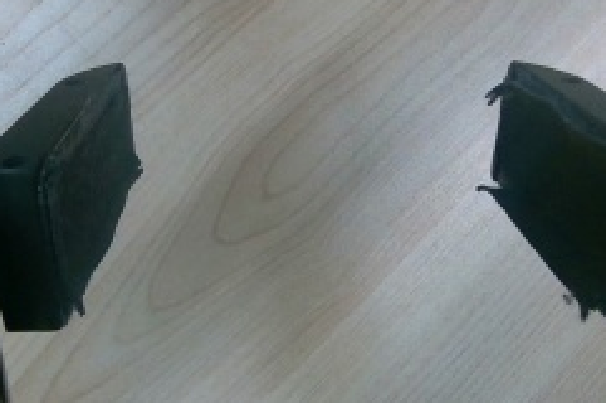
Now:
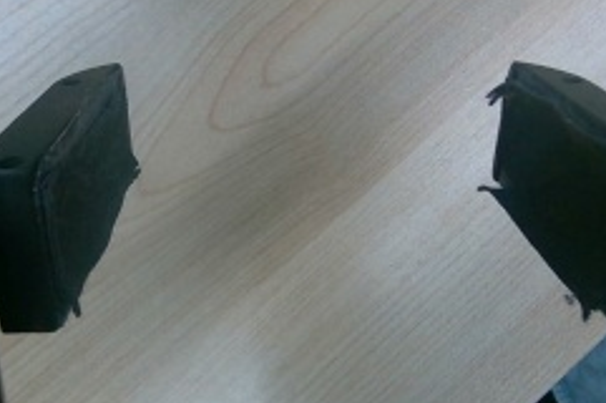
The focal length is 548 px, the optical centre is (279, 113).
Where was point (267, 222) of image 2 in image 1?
[275, 330]
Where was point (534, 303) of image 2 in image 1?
[536, 393]
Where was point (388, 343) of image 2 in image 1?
out of view
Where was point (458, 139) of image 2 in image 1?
[454, 237]
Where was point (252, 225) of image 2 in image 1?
[261, 334]
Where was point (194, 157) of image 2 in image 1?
[201, 271]
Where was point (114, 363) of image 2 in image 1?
out of view
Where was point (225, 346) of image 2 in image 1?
out of view
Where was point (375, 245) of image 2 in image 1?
[380, 346]
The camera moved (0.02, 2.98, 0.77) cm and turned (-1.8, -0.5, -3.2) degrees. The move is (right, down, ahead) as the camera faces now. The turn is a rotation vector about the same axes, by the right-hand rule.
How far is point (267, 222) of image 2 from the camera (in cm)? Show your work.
Match in image 1: (275, 330)
Lens distortion: small
With the camera's turn undone = (275, 330) rotated by (1.8, 0.5, 3.2) degrees = (268, 310)
Shift in y = 310 − 222 = 88 px
Pixels from centre = 310 − 113 = 197 px
Depth = (focal length × move down − pixels from centre × move ahead) ÷ shift = (548 × 2.98 − 197 × 0.77) ÷ 88 = (1633.04 − 151.69) ÷ 88 = 1481.35 ÷ 88 = 16.8 cm
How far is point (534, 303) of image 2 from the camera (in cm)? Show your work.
Match in image 1: (536, 393)
Lens distortion: small
With the camera's turn undone = (536, 393) rotated by (1.8, 0.5, 3.2) degrees = (522, 386)
Shift in y = 386 − 303 = 83 px
Pixels from centre = 386 − 113 = 273 px
Depth = (focal length × move down − pixels from centre × move ahead) ÷ shift = (548 × 2.98 − 273 × 0.77) ÷ 83 = (1633.04 − 210.21) ÷ 83 = 1422.83 ÷ 83 = 17.1 cm
